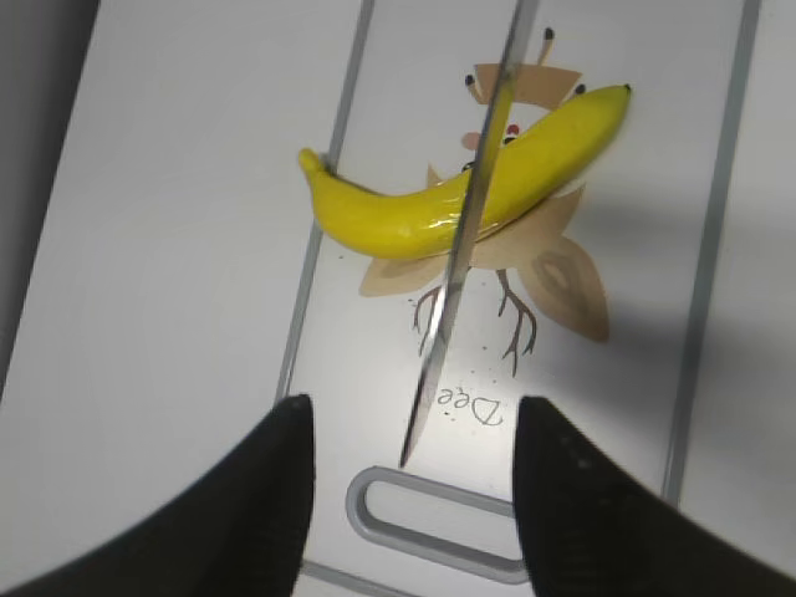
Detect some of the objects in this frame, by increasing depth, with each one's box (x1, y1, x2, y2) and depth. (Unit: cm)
yellow banana: [298, 86, 631, 260], 30.9 cm
white cutting board: [291, 0, 743, 595], 32.1 cm

